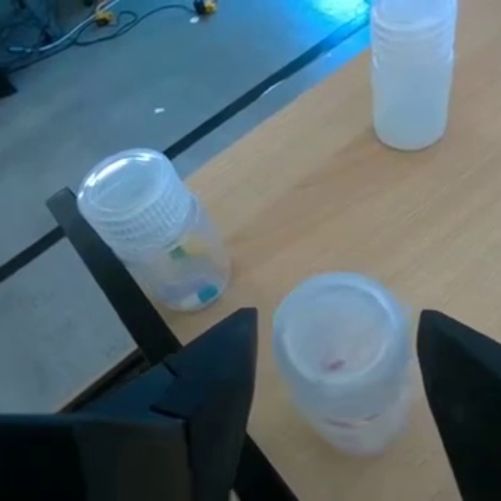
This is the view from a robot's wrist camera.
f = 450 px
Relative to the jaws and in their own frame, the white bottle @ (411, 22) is 3.1 cm right, 7.9 cm up and 8.6 cm forward.
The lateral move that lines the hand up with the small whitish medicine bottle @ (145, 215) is 5.8 cm left.
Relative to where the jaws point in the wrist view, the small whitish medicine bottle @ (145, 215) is 1.9 cm up.
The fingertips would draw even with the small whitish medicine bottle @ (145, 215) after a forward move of 3.8 cm.
